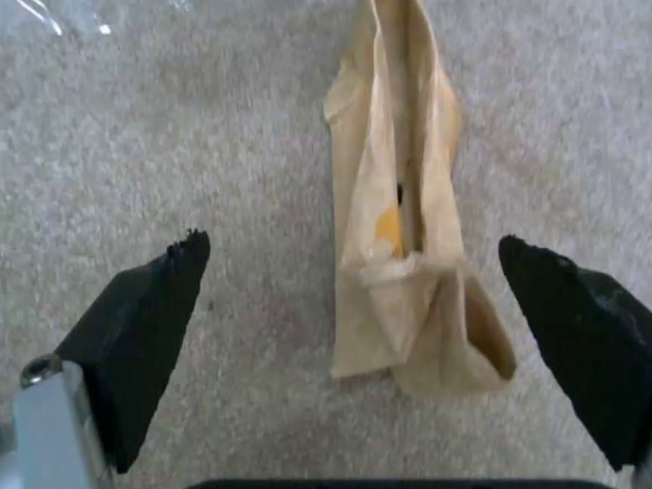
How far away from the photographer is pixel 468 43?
27.9cm

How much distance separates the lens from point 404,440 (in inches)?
7.45

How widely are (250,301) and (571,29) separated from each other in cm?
32.0

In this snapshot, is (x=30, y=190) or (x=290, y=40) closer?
(x=30, y=190)

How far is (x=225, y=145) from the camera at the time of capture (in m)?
0.218

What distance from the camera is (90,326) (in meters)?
0.077

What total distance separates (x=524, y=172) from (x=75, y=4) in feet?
1.011

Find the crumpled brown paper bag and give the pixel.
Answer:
(401, 224)

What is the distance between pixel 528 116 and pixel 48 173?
12.38 inches

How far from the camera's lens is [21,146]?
196mm

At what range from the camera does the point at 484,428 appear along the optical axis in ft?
0.654

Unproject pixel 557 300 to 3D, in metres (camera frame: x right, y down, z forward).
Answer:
(0.063, 0.011, 0.097)

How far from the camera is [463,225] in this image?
23.3cm

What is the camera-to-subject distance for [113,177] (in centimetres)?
20.0

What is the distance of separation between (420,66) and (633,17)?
0.281 meters

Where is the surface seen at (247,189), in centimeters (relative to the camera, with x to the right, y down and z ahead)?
(-4.6, -2.4, 21.2)

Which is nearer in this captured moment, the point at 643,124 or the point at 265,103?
the point at 265,103

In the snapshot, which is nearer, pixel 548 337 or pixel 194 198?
pixel 548 337
